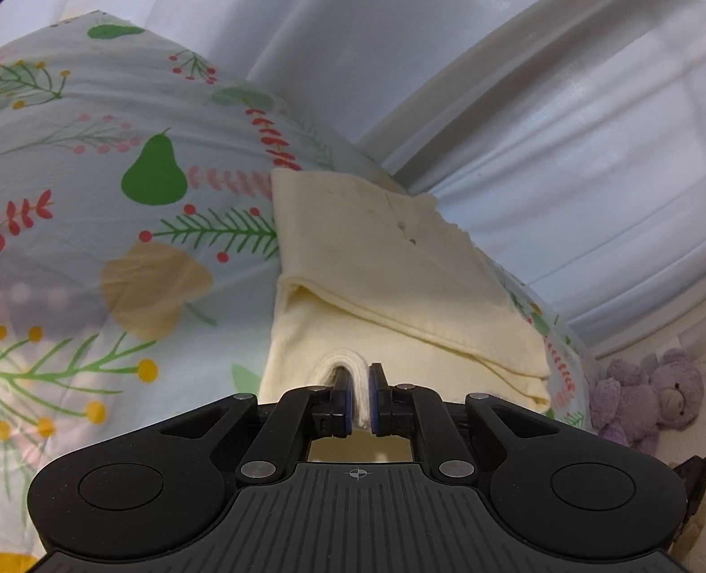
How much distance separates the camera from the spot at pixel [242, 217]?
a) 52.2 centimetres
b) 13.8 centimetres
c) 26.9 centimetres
c

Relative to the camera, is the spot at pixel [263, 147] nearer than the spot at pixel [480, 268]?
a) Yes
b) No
a

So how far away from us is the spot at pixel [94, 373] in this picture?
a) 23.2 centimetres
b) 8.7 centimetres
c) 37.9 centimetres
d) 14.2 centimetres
d

